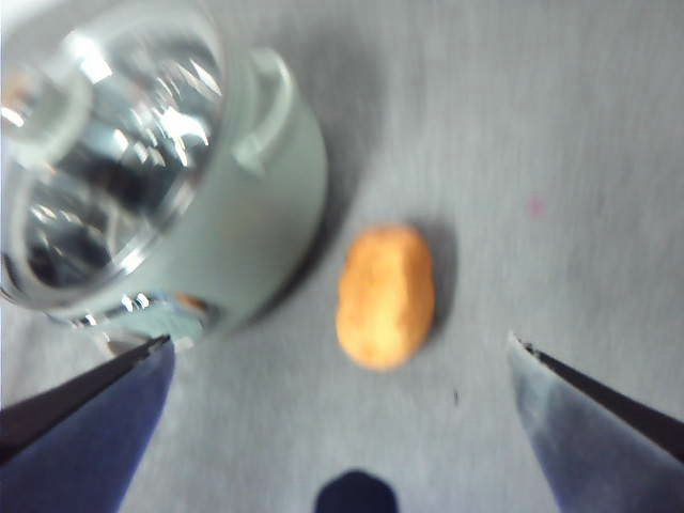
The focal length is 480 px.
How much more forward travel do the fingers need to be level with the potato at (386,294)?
~14.2 centimetres.
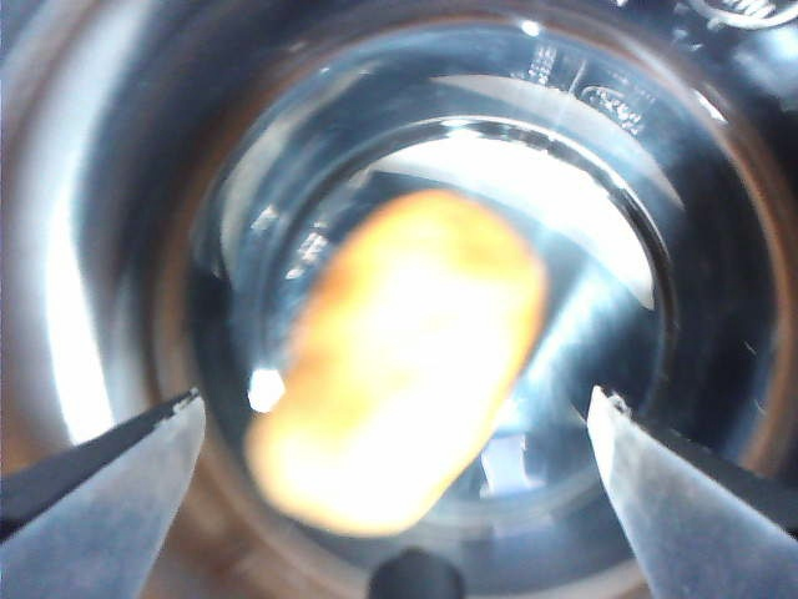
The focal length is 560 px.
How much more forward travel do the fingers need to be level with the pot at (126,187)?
~4.3 centimetres.
